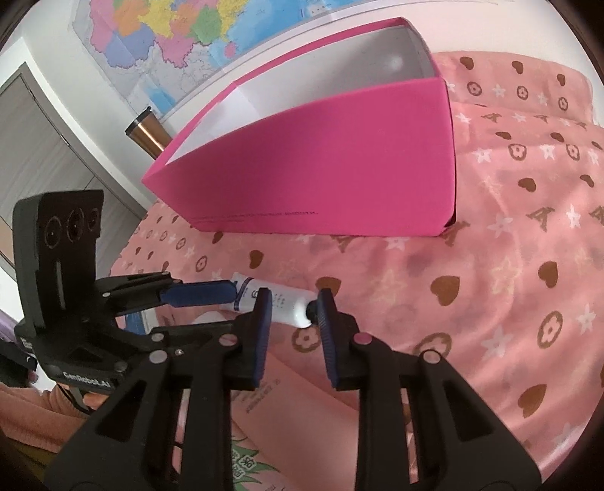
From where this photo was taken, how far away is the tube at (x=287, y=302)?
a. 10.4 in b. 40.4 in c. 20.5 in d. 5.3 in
d
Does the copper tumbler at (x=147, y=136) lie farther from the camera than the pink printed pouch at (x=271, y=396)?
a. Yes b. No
a
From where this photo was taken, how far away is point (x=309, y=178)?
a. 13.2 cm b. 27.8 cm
a
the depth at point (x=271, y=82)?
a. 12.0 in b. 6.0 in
a
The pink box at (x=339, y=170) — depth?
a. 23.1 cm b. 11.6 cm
b
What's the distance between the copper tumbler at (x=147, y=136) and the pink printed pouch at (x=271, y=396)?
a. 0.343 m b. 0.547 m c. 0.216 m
b
